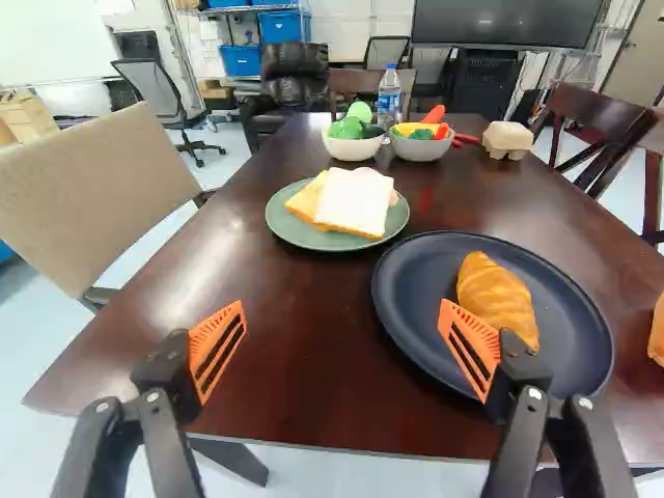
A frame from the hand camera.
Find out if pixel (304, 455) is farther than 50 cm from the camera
Yes.

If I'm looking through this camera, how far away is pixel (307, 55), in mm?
2284 mm.

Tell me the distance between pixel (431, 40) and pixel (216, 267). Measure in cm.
337.2 cm.

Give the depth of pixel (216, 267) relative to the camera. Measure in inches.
14.0 in.

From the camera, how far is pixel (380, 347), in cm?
26.1 cm.

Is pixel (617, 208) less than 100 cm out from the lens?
No.

